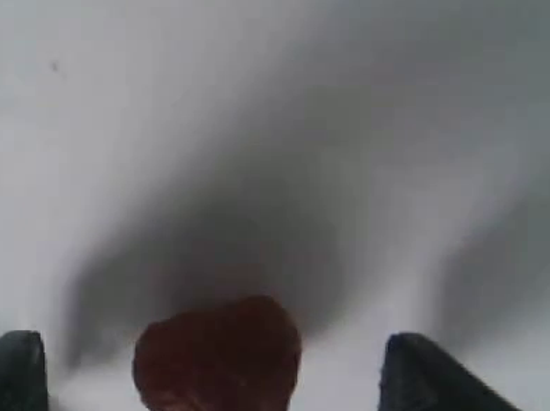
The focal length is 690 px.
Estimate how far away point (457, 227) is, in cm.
13.2
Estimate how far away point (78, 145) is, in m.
0.13
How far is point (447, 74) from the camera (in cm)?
12.5
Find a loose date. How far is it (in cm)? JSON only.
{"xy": [218, 365], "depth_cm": 11.0}
